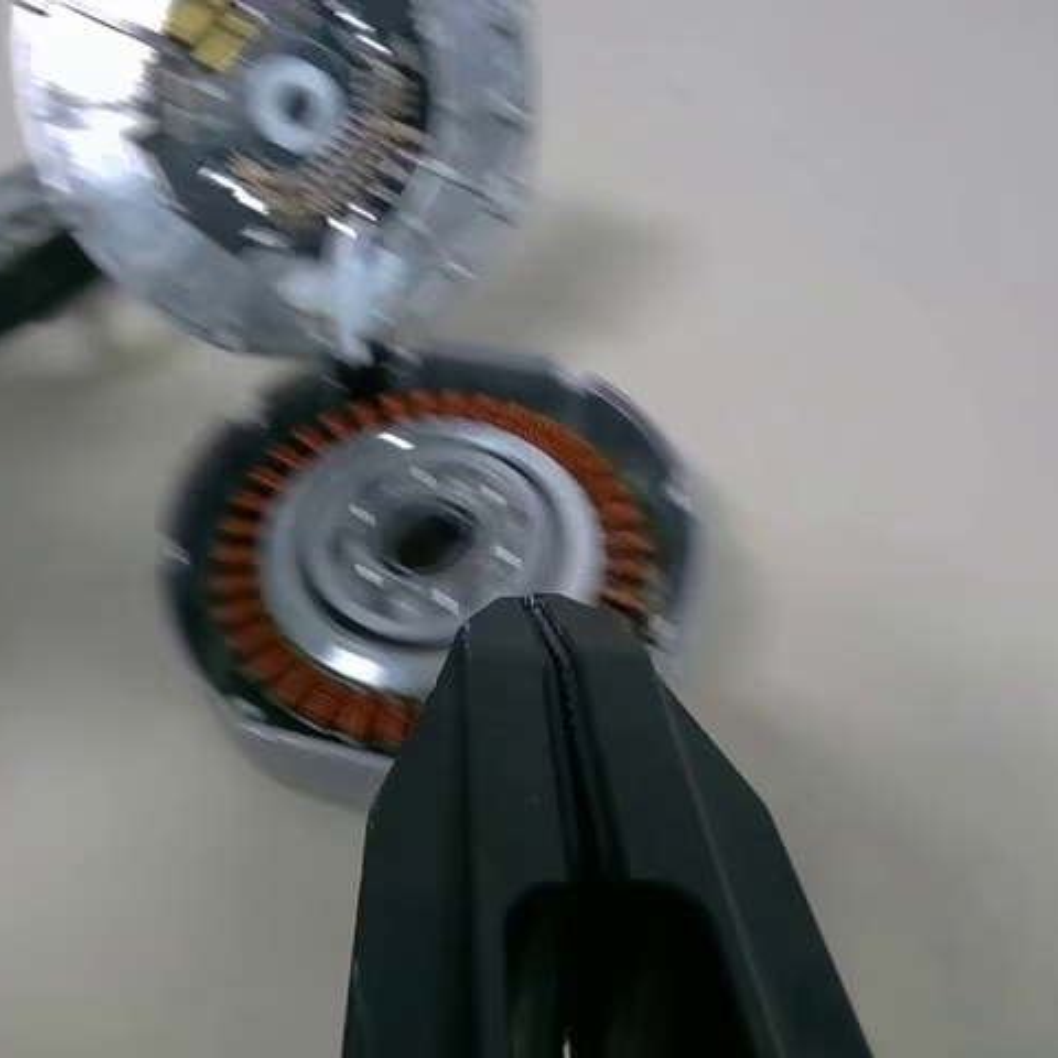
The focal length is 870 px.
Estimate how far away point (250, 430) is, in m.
0.17
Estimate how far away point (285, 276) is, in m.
0.17
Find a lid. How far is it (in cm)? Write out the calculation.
Position in the image: (292, 170)
Edge pixels: (42, 180), (525, 180)
Size in the image = 525 - 42 = 483 px
Physical size: about 9.0 cm
Distance = focal length * physical size / size in the image = 870 * 9.0 / 483 = 16.2 cm
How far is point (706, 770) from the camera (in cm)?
6.7
